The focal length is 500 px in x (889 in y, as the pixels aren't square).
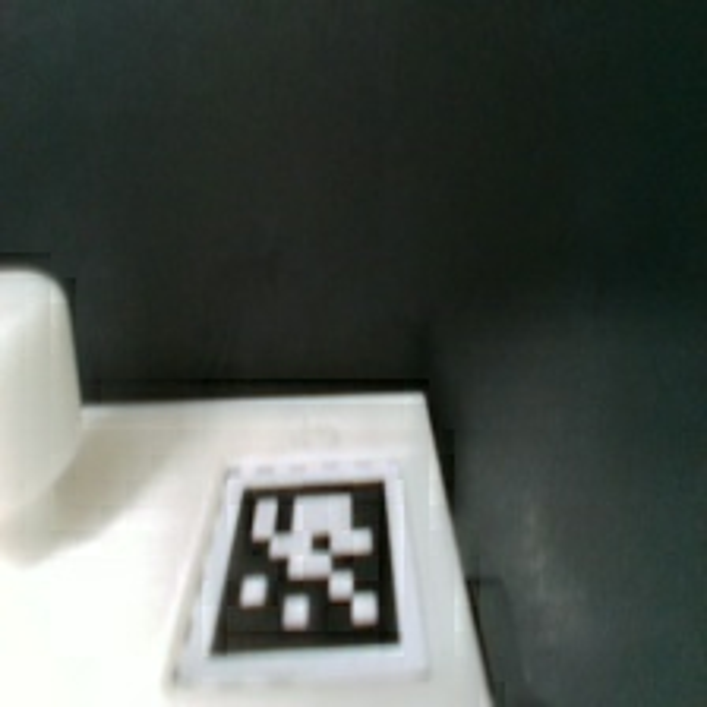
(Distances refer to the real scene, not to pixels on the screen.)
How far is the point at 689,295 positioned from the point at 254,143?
76mm

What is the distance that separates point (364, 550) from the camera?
63mm

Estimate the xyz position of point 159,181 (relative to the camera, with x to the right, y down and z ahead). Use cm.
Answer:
(-3.3, -1.5, 8.2)

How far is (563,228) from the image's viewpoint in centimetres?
8.5

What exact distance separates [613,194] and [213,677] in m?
0.074

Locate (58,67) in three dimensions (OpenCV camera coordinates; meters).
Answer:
(-0.047, -0.025, 0.078)

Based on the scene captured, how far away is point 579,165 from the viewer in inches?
3.26

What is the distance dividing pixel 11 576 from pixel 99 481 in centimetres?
1.3

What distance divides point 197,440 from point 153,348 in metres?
0.017

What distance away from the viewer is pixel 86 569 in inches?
2.44

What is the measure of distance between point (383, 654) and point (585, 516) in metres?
0.058

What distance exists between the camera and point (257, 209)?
0.272 feet

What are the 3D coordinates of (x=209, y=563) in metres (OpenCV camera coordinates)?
(-0.018, 0.015, 0.062)

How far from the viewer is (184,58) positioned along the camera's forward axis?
0.257 ft

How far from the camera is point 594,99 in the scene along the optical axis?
8.1 centimetres

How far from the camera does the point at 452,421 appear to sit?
0.298ft

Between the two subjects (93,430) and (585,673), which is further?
(585,673)

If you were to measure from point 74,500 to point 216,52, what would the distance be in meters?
0.043

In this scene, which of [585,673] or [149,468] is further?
[585,673]

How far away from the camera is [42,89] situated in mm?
79
